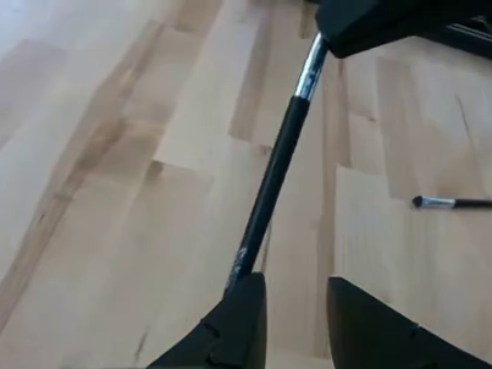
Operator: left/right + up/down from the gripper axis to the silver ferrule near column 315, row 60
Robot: 4 millimetres right, then 61 millimetres up
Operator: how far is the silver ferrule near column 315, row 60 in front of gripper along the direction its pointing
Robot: 29 millimetres
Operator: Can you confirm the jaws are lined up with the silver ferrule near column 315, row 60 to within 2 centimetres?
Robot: Nope
